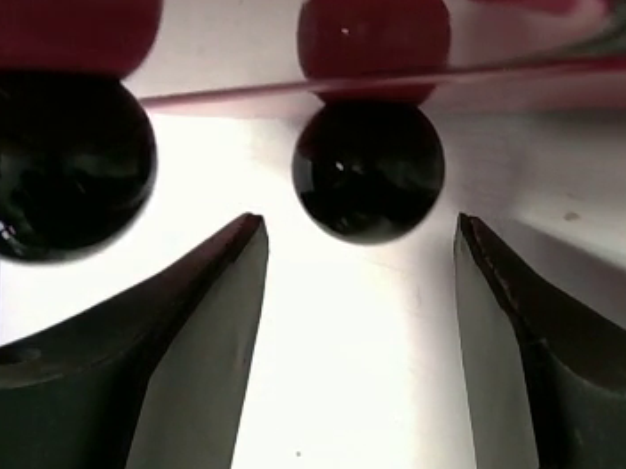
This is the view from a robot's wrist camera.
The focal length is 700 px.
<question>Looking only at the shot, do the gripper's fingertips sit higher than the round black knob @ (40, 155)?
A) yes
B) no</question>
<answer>B)</answer>
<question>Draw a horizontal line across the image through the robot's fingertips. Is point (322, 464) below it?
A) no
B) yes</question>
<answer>B)</answer>
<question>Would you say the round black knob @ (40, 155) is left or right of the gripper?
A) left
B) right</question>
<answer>A)</answer>
